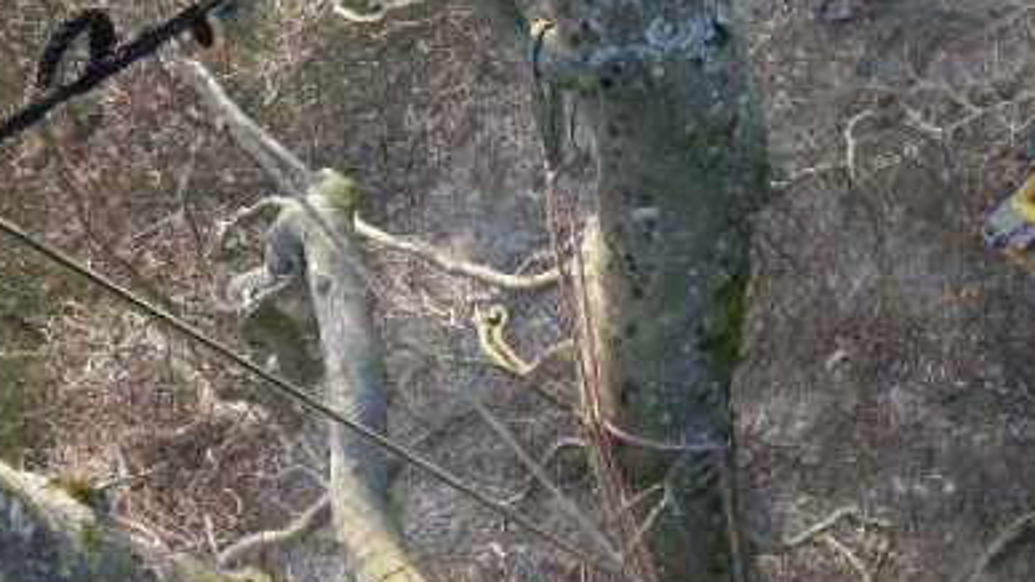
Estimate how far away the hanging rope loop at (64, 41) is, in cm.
201.6
